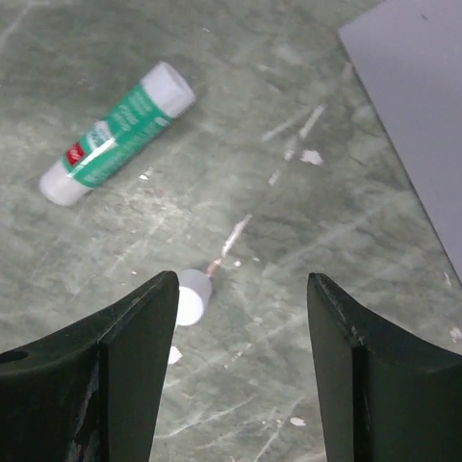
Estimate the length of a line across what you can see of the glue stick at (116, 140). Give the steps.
Physical size ≈ 1.9 cm
Edges: (98, 120), (132, 157)
Size in pixels = √((132 - 98)² + (157 - 120)²) = 50 px
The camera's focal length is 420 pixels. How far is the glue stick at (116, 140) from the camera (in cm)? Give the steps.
Depth = focal length × physical size / size in pixels = 420 × 1.9 / 50 = 16.0 cm
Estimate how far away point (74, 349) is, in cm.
7.8
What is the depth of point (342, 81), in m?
0.173
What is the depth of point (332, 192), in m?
0.187
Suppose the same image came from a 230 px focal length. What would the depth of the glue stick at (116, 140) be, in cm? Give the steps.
Depth = focal length × physical size / size in pixels = 230 × 1.9 / 50 = 8.7 cm
